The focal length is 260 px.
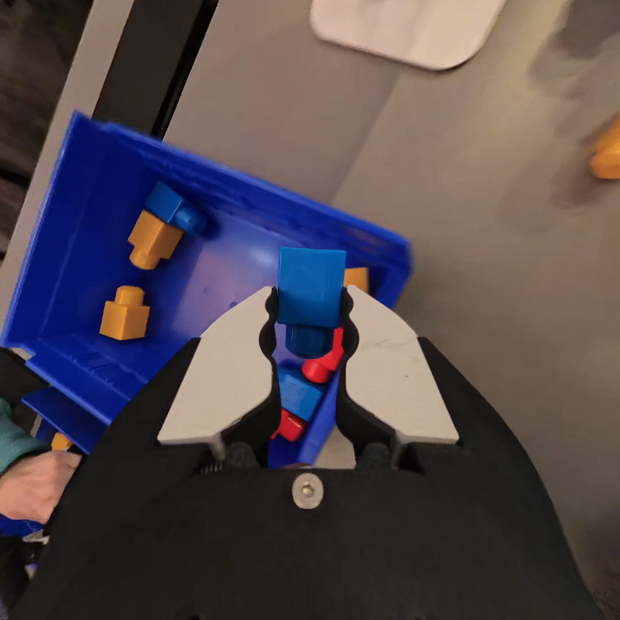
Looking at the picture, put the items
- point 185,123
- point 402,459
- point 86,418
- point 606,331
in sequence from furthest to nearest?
point 86,418
point 185,123
point 606,331
point 402,459

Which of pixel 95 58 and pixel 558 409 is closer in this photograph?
pixel 558 409

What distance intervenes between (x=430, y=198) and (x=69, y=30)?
2.204 m

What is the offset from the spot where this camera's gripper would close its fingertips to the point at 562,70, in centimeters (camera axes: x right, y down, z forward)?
(21.1, -19.0, 7.5)

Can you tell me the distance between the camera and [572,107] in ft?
0.711

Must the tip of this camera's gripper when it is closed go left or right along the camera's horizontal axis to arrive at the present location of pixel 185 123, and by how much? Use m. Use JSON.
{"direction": "left", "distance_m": 0.144}

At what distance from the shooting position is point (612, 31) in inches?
8.24

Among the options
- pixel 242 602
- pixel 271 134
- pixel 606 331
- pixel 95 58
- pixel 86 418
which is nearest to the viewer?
pixel 242 602

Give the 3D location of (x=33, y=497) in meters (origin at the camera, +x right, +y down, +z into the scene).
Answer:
(-0.328, 0.222, 0.308)

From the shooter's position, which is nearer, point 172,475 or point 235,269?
point 172,475

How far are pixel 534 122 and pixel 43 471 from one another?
0.634 m

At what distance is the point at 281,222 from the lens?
228 millimetres

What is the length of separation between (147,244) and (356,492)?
12.13 inches

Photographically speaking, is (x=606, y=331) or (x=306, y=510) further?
(x=606, y=331)

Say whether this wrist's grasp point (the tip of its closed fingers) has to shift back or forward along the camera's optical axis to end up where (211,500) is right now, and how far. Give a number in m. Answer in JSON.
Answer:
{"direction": "back", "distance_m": 0.095}

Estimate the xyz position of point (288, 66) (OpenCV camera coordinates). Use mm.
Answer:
(-23, -255, 272)

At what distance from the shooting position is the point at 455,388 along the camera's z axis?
0.243ft

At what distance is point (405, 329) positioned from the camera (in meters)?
0.096

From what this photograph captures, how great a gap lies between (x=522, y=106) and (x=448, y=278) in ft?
0.517

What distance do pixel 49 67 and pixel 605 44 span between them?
2.265 m

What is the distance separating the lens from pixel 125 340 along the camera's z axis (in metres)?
0.304

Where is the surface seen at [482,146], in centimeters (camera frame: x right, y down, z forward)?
(15.4, -14.6, 23.2)

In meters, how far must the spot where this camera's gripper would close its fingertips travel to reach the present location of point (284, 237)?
0.148

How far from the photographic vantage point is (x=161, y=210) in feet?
0.887

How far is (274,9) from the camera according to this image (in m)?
0.274

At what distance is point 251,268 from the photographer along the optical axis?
283mm

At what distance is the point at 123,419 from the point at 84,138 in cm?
26.6
